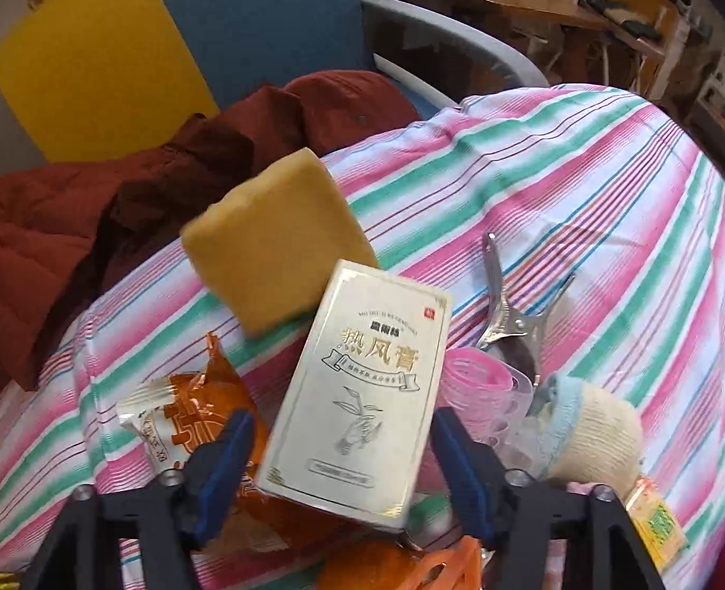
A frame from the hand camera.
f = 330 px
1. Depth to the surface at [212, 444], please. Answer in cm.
Looks like 8.3 centimeters.
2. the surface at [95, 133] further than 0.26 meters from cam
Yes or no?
yes
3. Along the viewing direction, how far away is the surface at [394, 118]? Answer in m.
0.284 meters.
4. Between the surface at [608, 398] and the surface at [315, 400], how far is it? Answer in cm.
Roughly 14.6 centimeters.
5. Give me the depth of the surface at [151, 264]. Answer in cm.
About 23.0 centimeters.
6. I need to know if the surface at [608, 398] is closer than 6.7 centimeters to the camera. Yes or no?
no
